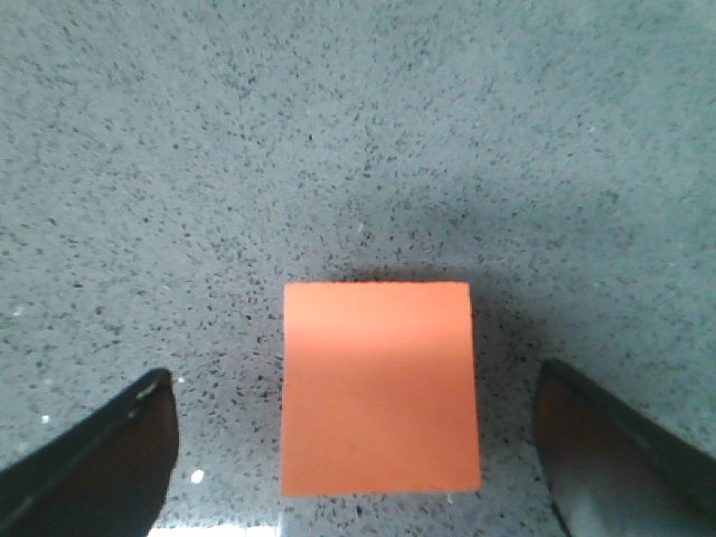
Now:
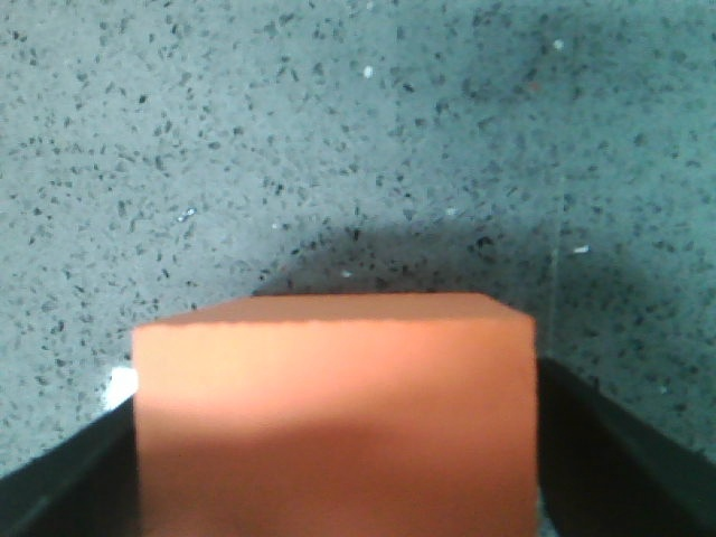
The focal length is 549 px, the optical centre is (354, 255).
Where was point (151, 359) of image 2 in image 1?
moved
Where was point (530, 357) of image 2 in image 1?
moved
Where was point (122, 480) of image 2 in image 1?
on the gripper
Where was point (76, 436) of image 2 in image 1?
on the gripper
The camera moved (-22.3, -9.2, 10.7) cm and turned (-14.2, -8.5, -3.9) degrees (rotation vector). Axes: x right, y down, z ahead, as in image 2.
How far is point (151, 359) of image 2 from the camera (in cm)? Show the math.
In image 1: it moved, so can't triangulate
Depth by eye: about 8.2 cm
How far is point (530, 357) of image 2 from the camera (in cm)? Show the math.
In image 1: it moved, so can't triangulate
Depth by eye: about 7.9 cm
